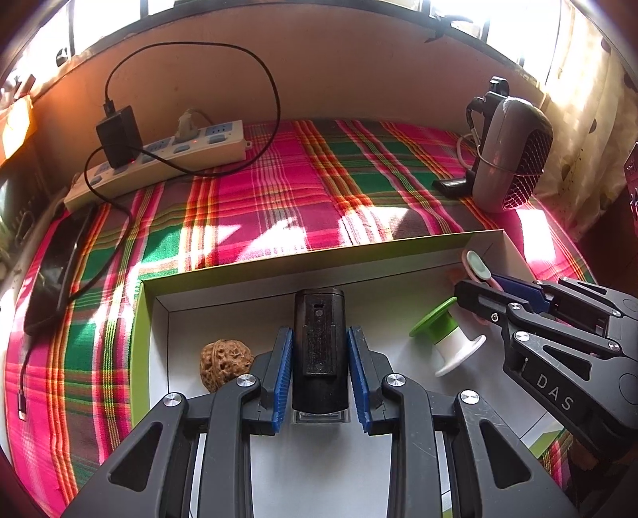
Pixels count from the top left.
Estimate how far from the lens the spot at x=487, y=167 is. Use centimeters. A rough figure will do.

about 18 cm

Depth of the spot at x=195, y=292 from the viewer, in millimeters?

about 120 mm

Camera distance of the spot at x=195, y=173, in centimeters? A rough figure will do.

about 22 cm

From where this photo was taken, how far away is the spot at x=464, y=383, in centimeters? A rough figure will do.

about 12 cm

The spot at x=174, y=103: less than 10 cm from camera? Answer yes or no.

no

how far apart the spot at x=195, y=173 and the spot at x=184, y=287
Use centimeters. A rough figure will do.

about 16 cm

